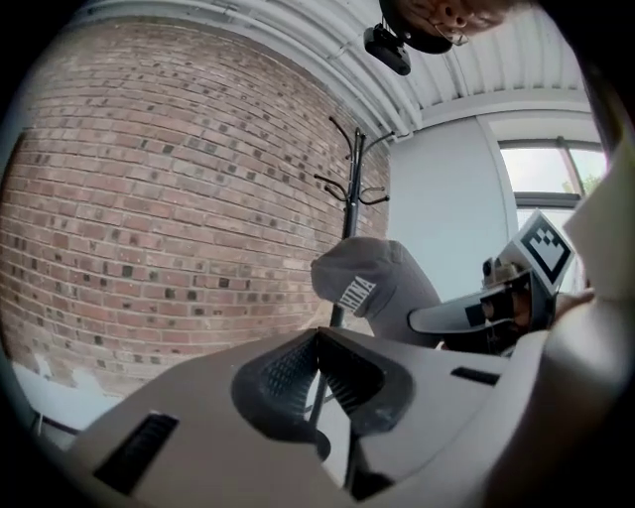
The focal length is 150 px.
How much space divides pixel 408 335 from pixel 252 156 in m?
0.814

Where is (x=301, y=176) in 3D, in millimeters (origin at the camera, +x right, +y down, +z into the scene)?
(-89, -428, 771)

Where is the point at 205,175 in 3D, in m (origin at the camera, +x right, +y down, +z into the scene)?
(-0.444, -0.313, 0.477)

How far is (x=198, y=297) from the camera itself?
1.586ft

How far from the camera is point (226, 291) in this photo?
1.827 feet

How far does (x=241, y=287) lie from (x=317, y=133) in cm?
101.7

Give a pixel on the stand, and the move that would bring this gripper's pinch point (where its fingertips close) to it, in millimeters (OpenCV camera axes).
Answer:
(348, 198), offset (120, -275, 472)

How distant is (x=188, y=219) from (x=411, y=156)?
6.932ft

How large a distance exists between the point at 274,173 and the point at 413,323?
0.780 meters

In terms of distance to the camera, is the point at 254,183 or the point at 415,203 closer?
the point at 254,183

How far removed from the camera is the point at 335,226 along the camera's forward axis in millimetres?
964

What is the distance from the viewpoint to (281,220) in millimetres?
713

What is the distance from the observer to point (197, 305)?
0.479m

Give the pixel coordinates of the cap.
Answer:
(373, 282)

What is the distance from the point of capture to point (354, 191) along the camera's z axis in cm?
57.8

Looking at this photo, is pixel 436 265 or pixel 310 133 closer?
pixel 310 133

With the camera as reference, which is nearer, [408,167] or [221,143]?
[221,143]

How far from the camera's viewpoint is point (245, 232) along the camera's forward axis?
603mm

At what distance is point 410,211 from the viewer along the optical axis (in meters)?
1.368
